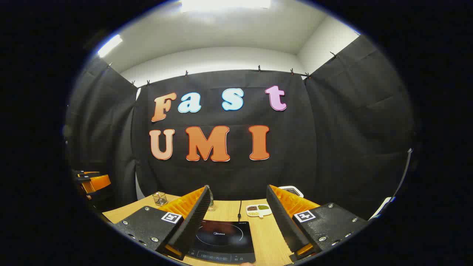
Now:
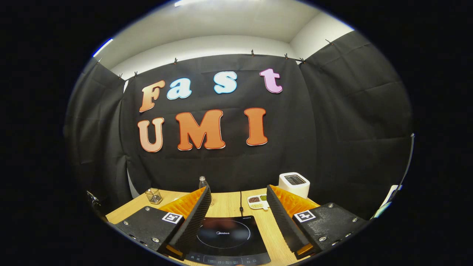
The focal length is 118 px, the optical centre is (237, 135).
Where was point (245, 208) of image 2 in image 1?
[243, 215]
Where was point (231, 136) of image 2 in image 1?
[235, 151]
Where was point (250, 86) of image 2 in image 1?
[255, 104]
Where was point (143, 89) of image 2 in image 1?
[155, 99]
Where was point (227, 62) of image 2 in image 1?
[235, 79]
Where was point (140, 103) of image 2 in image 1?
[153, 113]
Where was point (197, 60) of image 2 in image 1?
[207, 75]
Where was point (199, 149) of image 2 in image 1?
[206, 161]
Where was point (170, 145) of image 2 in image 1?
[179, 155]
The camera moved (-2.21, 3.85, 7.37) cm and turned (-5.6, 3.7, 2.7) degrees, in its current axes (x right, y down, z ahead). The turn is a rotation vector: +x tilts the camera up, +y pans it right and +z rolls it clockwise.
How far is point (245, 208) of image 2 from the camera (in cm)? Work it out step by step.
Same point in image 1: (243, 215)
Lens distortion: too large to triangulate
Depth ≈ 49.7 cm
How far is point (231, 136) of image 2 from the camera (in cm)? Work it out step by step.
Same point in image 1: (235, 151)
Lens distortion: small
With the camera's turn undone = (235, 151) rotated by (5.6, -3.7, -2.7) degrees = (228, 140)
Parallax in y = 140 − 136 = 4 px, too small to triangulate
Depth ≈ 79.3 cm
